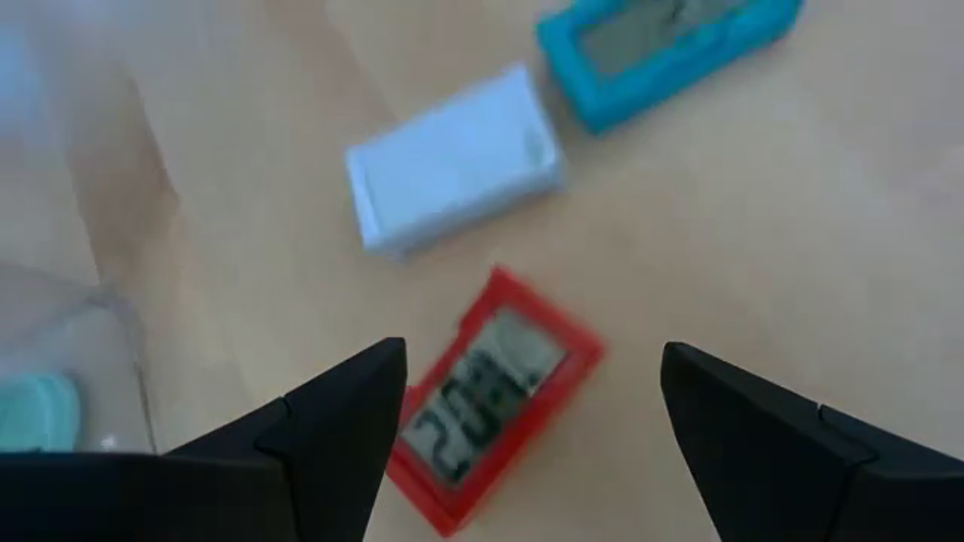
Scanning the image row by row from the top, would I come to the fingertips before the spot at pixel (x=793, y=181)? no
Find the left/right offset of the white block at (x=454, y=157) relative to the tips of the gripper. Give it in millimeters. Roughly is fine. left: 20 mm
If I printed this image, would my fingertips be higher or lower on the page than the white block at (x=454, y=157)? lower
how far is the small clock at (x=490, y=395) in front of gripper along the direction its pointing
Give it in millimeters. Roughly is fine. 12 mm
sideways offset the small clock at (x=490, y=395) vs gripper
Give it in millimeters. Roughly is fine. left: 9 mm
